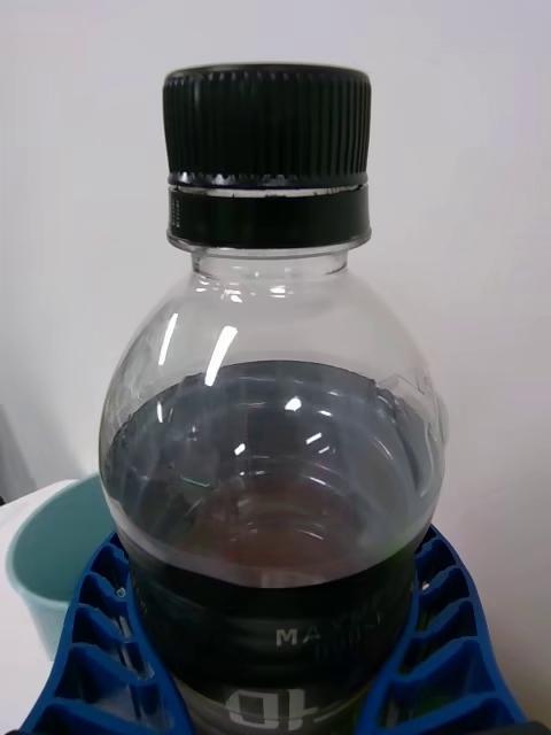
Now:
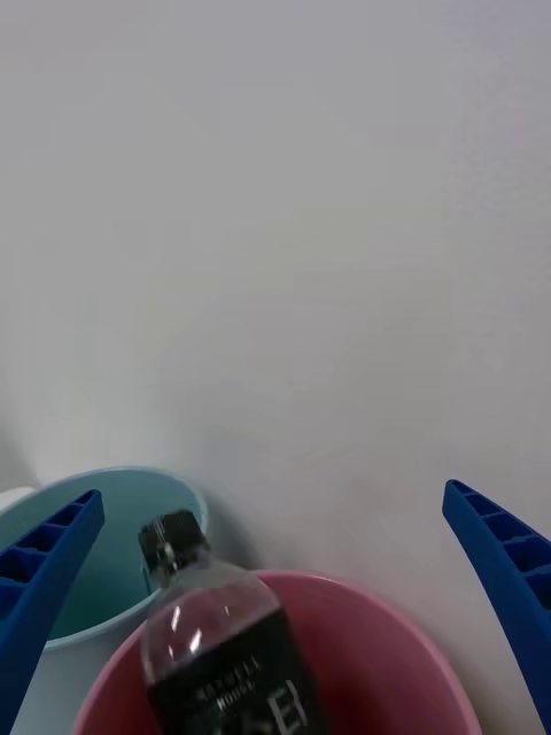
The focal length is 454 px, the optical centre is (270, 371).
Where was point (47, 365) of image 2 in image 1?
[90, 365]
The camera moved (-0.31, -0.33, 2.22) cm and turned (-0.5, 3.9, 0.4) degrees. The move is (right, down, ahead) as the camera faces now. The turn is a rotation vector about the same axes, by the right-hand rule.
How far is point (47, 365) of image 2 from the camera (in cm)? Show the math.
In image 1: (90, 365)
Lens distortion: small
Corrected for the turn = (90, 365) rotated by (0.5, -3.9, -0.4) degrees = (53, 362)
Parallax in x = 53 - 47 = 6 px, too small to triangulate
Depth by eye ≈ 53.3 cm
